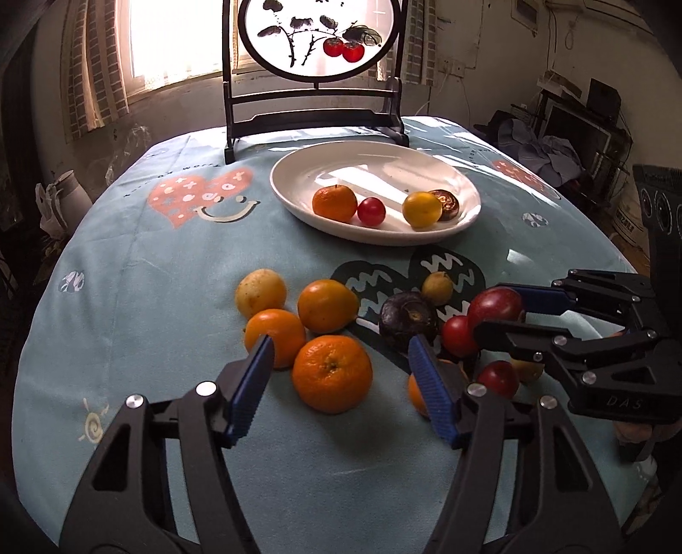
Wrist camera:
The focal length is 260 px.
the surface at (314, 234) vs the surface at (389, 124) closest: The surface at (314, 234).
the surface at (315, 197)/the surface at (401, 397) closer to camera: The surface at (401, 397).
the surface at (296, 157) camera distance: 33.7 cm.
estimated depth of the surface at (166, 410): 6.1 cm.
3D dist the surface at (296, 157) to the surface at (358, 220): 14.9 cm.
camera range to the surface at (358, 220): 26.7 cm.
